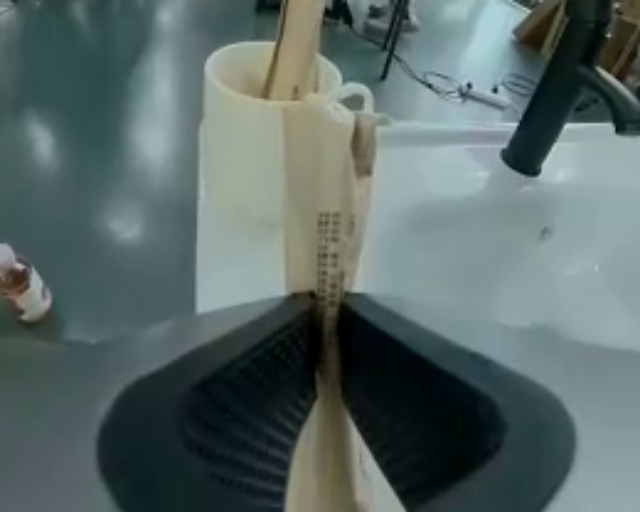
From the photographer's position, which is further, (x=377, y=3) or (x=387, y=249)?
(x=377, y=3)

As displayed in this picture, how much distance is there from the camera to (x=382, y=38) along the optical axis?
170.6 centimetres

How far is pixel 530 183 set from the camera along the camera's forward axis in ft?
1.10

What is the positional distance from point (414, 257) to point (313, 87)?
139 mm

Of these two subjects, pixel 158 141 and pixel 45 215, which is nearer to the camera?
pixel 45 215

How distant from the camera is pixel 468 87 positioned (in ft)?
4.75

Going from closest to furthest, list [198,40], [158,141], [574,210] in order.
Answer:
[574,210], [158,141], [198,40]

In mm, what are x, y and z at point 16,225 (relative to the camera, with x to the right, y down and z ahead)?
(-678, -17, 723)

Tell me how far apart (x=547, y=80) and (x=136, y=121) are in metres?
1.07

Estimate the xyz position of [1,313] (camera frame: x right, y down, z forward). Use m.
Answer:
(-0.590, 0.156, 0.615)

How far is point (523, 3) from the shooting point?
3.04m

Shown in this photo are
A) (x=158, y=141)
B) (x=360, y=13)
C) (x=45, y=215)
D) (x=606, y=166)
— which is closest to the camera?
(x=606, y=166)

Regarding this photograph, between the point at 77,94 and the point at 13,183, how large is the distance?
41.6cm

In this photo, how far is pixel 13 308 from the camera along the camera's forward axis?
0.57 metres

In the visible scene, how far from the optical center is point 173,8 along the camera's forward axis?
5.041 ft

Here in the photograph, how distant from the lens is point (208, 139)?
211 millimetres

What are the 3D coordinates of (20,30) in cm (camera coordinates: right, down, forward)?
(-135.4, -86.3, 116.4)

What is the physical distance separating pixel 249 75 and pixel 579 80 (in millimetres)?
266

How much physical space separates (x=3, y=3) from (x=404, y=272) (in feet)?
7.71

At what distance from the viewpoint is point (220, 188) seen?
0.752 ft

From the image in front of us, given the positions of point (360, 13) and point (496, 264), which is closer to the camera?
point (496, 264)

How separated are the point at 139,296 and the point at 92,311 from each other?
0.09 metres

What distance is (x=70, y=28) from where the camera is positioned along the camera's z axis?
4.099 ft
